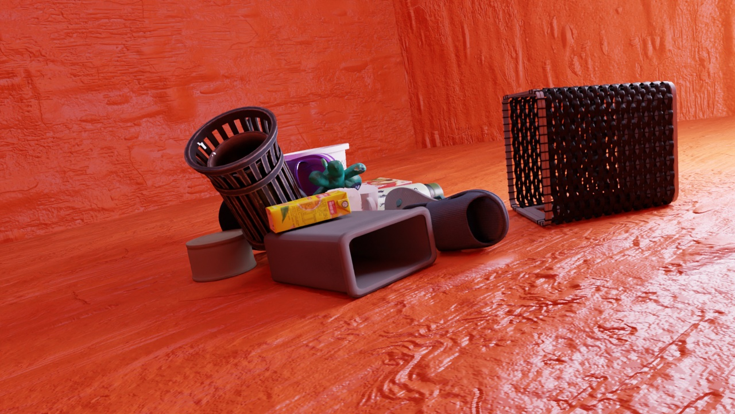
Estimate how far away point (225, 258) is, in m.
1.024
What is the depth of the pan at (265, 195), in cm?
107.4
